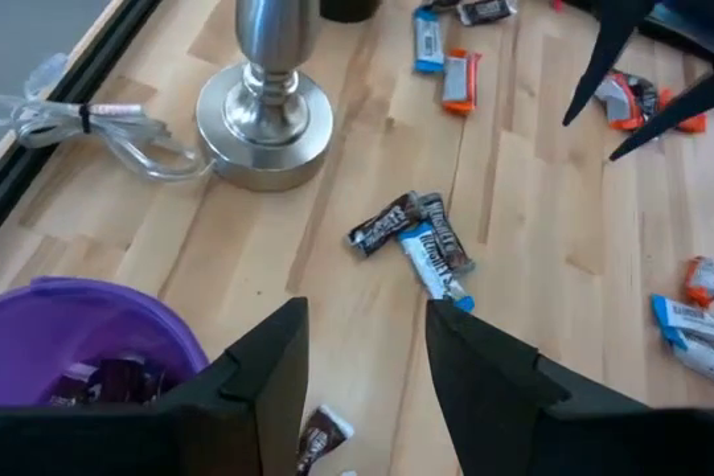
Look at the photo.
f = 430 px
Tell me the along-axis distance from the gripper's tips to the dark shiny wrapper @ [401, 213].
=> 28.9 cm.
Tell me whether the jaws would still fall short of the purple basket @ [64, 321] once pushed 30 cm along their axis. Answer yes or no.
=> No.
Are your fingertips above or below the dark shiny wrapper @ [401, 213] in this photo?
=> Below.
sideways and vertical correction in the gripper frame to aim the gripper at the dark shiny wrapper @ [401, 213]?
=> Right: 5.5 cm / down: 5.6 cm.
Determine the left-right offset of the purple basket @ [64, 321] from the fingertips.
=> Left: 17.0 cm.
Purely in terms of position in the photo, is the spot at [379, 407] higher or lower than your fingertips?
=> Lower.
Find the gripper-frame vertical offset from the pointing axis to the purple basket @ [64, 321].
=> Down: 7.6 cm.
